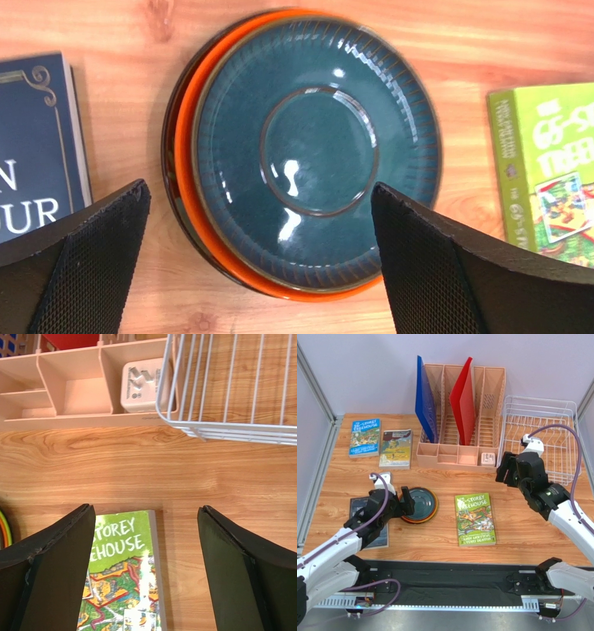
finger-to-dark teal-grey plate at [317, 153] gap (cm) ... 6.4
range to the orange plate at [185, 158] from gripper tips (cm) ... 4.6
